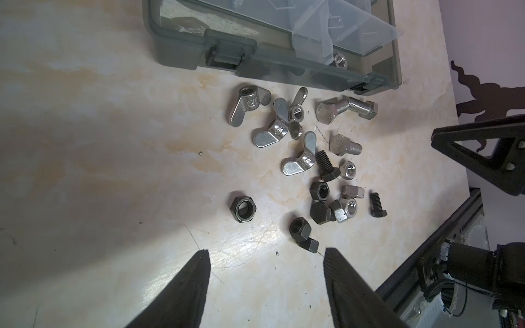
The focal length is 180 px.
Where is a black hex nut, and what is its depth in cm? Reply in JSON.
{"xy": [299, 227], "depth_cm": 20.0}
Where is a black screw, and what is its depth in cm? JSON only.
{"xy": [378, 212], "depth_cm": 26.5}
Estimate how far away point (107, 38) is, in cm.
13.3
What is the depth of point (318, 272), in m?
0.217
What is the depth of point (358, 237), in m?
0.258
